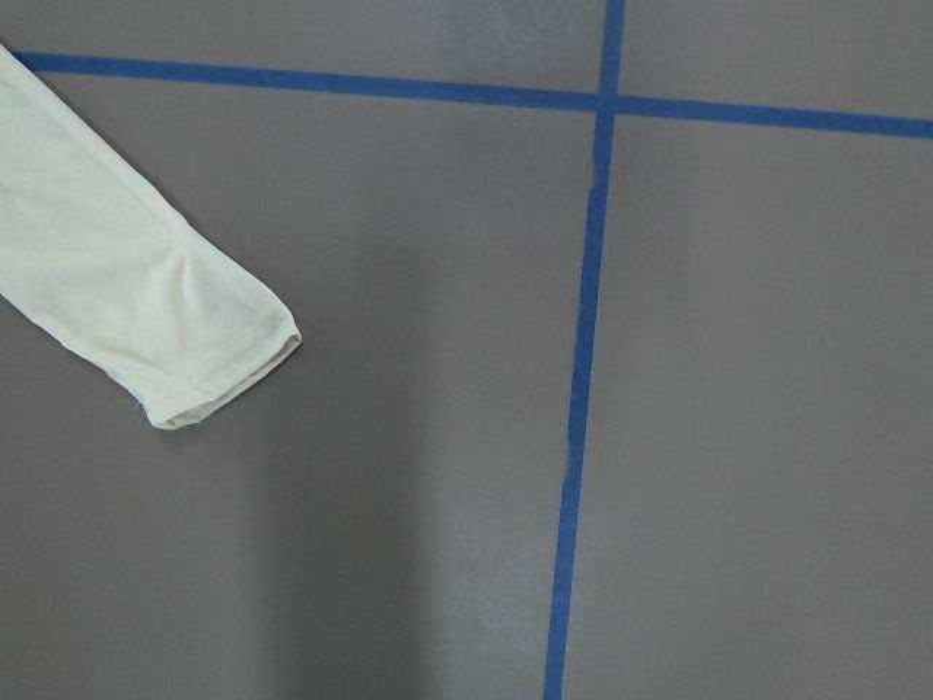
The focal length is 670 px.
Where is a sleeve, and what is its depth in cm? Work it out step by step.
Pixel: (105, 266)
Edges: (35, 321), (154, 189)
Size in the image = √((154 - 35)² + (321 - 189)²) = 178 px
True size ≈ 9.9 cm
Depth = focal length × true size / size in the image = 670 × 9.9 / 178 = 37.3 cm
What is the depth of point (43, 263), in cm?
37.1
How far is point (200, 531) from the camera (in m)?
0.371
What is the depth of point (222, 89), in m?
0.367
